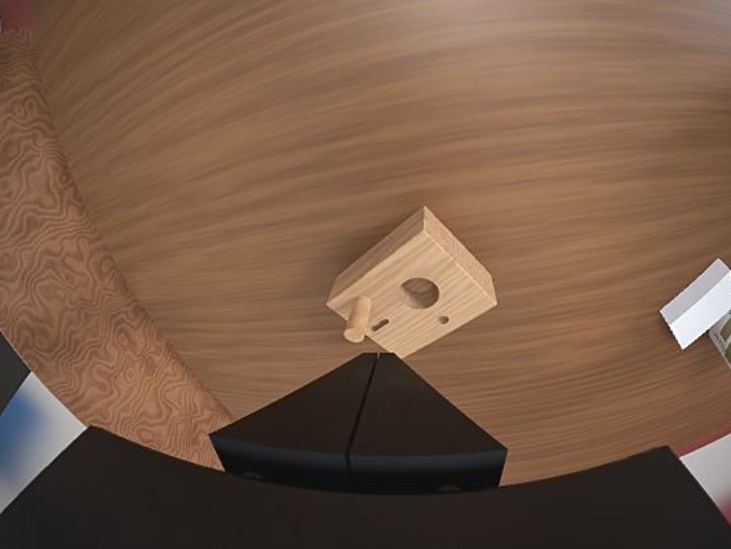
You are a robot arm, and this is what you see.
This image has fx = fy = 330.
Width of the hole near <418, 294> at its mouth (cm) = 2.2 cm
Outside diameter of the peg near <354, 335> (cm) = 1.0 cm
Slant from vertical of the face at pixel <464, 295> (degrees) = 90 degrees
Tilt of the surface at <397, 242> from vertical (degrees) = 1 degree
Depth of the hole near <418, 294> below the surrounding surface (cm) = 1.5 cm
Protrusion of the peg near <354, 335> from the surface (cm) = 2.6 cm
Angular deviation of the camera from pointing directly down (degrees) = 38 degrees
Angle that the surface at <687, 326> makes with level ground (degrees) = 0 degrees
